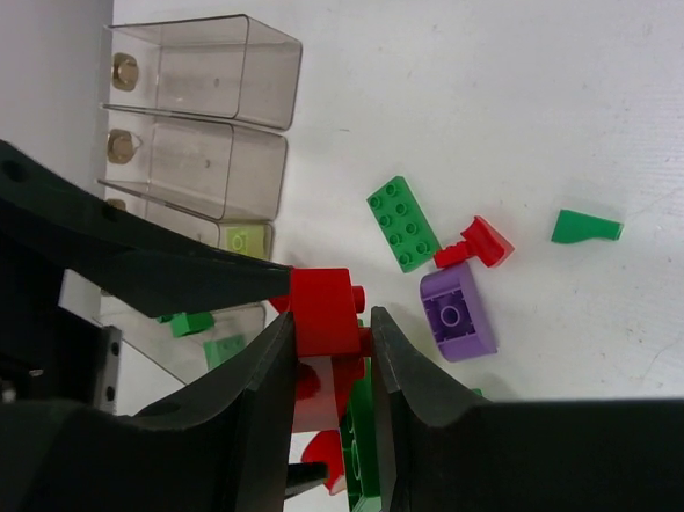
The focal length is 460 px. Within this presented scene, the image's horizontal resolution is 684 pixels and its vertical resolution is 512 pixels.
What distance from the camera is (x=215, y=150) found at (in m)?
0.464

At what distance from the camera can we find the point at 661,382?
24.0 centimetres

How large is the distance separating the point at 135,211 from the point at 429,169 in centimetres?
37.8

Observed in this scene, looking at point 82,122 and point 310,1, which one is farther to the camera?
point 82,122

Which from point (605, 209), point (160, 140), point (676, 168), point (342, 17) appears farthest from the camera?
point (160, 140)

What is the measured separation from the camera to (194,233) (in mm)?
491

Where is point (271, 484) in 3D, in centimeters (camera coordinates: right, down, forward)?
(-1.5, 4.8, 9.5)

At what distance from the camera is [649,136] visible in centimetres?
23.8

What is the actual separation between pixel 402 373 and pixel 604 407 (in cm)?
5.9

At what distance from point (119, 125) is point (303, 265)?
279 millimetres

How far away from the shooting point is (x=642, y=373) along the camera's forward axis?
0.246 metres

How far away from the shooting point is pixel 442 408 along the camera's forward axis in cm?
7.0

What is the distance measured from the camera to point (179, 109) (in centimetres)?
50.0

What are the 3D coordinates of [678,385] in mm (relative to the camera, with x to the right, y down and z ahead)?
(178, 68, 236)

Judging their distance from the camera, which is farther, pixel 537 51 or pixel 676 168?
pixel 537 51

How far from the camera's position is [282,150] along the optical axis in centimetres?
39.7

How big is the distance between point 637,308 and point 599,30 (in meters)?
0.156

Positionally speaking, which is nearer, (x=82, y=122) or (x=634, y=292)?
(x=634, y=292)

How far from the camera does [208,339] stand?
489mm

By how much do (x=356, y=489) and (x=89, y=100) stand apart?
27.42 inches

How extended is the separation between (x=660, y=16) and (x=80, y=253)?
294 millimetres

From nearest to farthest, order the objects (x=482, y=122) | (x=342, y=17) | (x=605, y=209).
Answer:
(x=605, y=209)
(x=482, y=122)
(x=342, y=17)

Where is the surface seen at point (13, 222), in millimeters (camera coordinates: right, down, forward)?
(-104, -10, 146)
